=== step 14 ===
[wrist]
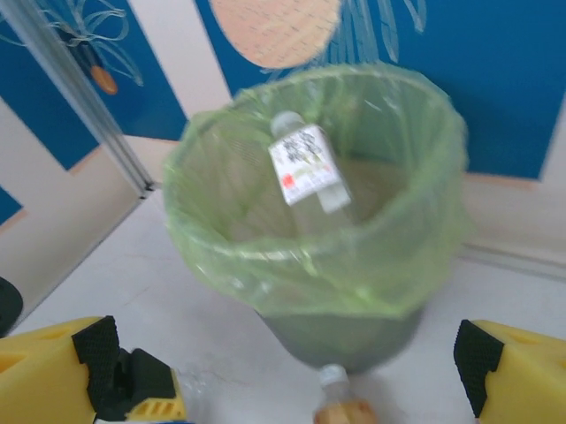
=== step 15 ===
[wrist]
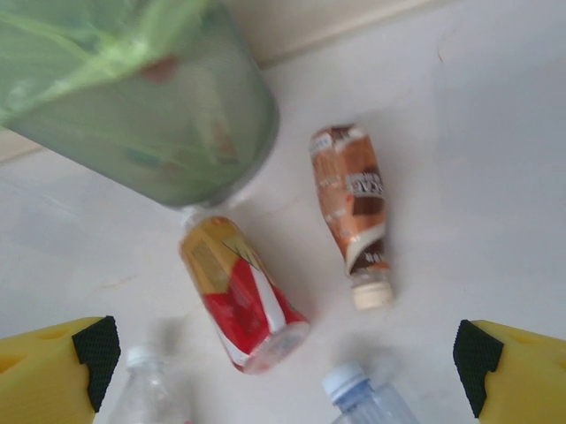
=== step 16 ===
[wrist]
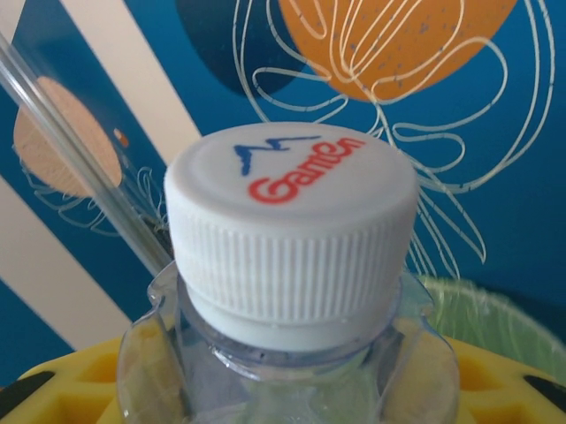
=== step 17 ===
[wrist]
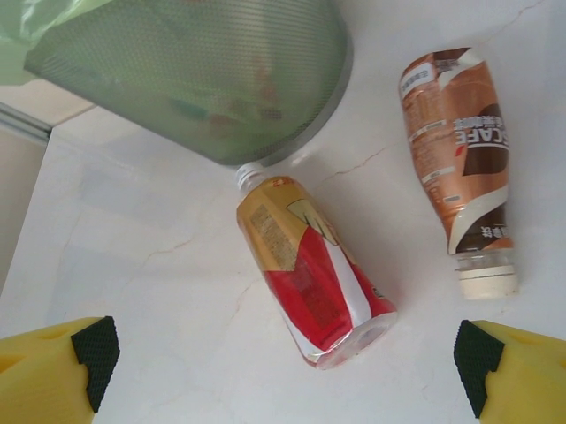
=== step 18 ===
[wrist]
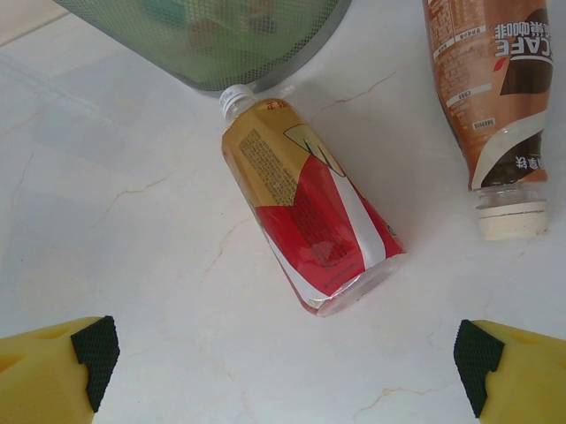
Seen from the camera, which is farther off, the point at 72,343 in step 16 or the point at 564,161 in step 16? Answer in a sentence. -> The point at 72,343 in step 16 is the more distant one.
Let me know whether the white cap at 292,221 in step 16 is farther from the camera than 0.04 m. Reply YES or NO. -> YES
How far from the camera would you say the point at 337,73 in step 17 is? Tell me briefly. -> 0.331 m.
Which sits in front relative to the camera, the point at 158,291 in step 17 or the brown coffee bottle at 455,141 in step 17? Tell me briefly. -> Closer: the brown coffee bottle at 455,141 in step 17
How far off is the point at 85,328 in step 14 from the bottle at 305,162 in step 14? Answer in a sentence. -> That's roughly 0.293 m.
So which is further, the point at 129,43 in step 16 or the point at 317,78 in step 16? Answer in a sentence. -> The point at 129,43 in step 16 is more distant.
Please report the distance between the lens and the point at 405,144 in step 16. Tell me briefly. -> Depth: 0.274 m.
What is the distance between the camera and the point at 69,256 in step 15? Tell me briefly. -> Maybe 0.500 m.
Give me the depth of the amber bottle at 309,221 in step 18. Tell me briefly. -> 0.194 m.
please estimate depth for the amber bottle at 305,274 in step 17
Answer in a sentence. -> It's 0.230 m away.
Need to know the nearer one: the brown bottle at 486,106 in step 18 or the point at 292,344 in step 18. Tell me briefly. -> Should be the brown bottle at 486,106 in step 18.
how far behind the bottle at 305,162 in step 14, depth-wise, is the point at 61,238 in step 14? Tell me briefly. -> By about 0.402 m.
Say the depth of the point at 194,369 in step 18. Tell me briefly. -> Roughly 0.286 m from the viewpoint.
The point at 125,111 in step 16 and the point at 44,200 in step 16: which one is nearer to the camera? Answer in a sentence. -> The point at 125,111 in step 16 is closest.
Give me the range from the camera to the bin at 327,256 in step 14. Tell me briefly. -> Roughly 0.221 m from the viewpoint.
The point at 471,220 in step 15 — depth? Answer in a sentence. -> It's 0.295 m away.
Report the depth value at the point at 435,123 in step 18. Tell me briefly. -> Estimated at 0.237 m.
